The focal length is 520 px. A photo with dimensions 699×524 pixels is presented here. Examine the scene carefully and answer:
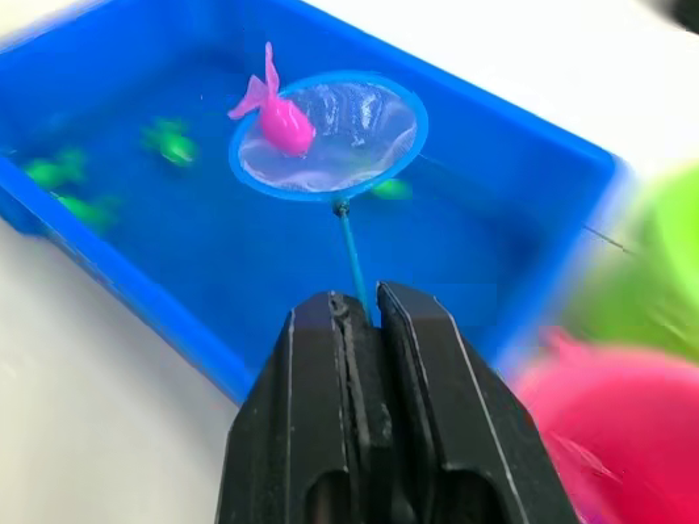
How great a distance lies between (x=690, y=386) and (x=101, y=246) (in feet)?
0.711

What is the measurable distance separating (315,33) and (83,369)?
0.225m

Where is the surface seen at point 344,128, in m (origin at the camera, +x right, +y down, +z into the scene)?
(-0.002, -0.053, 0.203)

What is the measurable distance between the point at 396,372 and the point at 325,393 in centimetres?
1.3

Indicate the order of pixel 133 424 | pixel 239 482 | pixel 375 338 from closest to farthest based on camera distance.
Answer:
1. pixel 239 482
2. pixel 375 338
3. pixel 133 424

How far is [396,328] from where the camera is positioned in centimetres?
7.4

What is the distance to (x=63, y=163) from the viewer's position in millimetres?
291

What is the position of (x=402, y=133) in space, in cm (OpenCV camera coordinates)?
(2.0, -4.8, 19.3)

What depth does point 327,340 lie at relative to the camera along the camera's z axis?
69mm

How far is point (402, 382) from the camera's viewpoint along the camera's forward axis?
68 millimetres

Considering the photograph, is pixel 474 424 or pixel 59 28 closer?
pixel 474 424

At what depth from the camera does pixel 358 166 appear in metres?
0.191

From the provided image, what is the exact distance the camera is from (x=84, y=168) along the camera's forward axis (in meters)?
0.297

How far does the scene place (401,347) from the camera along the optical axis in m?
0.070

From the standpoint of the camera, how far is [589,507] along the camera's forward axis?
20.3 centimetres

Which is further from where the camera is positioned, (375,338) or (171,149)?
(171,149)

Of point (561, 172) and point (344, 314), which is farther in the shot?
point (561, 172)

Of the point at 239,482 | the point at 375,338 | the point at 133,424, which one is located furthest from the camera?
the point at 133,424

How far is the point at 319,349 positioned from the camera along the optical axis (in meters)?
0.067

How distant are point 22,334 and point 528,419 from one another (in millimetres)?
273

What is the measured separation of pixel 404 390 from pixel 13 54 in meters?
0.291

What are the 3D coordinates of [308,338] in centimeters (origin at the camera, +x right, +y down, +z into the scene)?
(-0.6, 1.0, 6.9)

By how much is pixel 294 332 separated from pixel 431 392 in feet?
0.066
